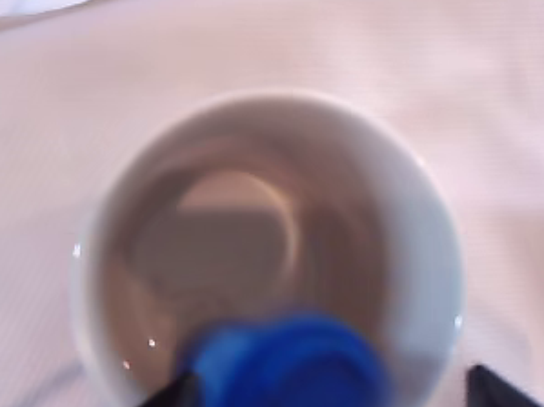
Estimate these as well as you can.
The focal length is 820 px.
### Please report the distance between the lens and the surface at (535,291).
11 inches

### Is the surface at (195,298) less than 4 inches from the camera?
nope

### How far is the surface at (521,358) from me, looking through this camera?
10 inches

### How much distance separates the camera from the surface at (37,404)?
9 inches

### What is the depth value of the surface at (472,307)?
10 inches

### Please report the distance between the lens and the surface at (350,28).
10 inches

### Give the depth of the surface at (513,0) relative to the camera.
11 inches

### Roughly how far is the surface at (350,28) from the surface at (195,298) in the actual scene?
4 inches

